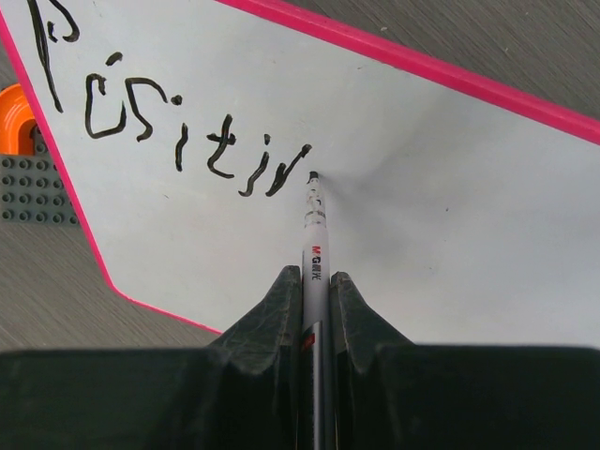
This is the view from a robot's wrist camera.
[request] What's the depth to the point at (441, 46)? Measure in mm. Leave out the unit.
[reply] 357
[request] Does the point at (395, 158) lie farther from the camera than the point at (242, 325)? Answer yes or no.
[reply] yes
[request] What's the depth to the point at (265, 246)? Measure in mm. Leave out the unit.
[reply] 248
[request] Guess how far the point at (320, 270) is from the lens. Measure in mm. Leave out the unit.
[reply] 138
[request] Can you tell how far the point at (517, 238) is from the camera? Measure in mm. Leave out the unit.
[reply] 181
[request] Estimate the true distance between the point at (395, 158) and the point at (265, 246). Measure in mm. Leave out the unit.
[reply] 108
